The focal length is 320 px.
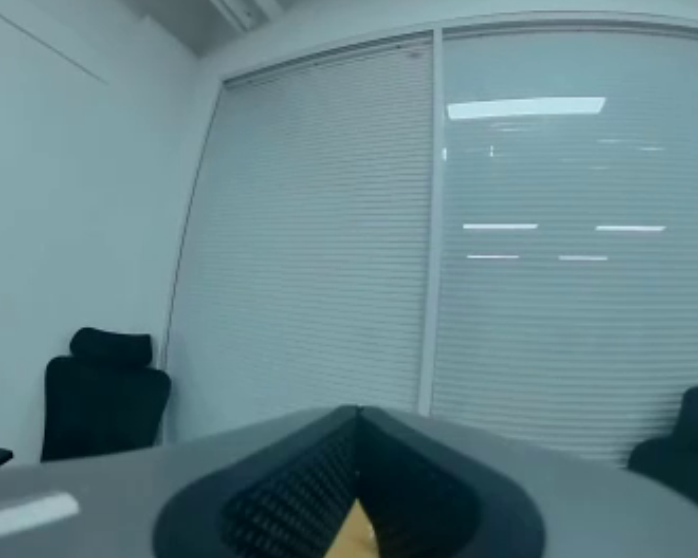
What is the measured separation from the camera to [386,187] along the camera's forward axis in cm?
102.7

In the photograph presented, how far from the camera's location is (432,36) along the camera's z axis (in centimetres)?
102.8

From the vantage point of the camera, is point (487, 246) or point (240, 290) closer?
point (487, 246)

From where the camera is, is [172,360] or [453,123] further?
[172,360]

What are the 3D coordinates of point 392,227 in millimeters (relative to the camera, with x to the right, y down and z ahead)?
(138, -165, 999)

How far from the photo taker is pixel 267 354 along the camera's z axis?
1106 mm

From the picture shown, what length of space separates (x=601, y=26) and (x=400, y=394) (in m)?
1.50

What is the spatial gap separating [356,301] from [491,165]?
60.3 cm

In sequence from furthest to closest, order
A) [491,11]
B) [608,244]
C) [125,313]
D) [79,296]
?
[125,313], [79,296], [491,11], [608,244]

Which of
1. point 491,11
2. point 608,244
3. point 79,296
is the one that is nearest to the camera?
point 608,244

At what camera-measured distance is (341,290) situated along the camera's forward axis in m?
1.03

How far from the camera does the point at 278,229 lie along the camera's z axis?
116.5 centimetres

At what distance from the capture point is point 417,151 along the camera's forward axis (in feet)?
3.29

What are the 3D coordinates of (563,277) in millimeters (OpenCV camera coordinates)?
(595, 5, 786)

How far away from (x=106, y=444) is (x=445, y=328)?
4.367 ft

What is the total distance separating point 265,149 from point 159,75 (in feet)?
2.81

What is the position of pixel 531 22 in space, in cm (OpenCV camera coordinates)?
(68.1, -94.9, 87.0)

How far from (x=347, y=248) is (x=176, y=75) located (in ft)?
4.80

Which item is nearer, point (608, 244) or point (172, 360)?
point (608, 244)

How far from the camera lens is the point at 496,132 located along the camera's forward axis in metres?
0.90

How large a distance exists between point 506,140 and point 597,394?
79.6cm

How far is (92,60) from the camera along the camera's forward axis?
104.2 cm

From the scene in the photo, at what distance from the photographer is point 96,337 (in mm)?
1155
